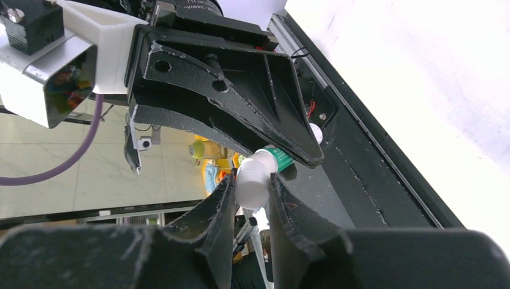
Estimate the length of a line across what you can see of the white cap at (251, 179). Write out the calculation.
Physical span: about 3.0 cm
Endpoints: (251, 159), (251, 209)
Apparent span = 209 - 159 = 50 px
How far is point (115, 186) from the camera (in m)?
2.449
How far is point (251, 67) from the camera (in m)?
0.176
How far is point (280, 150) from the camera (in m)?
0.171
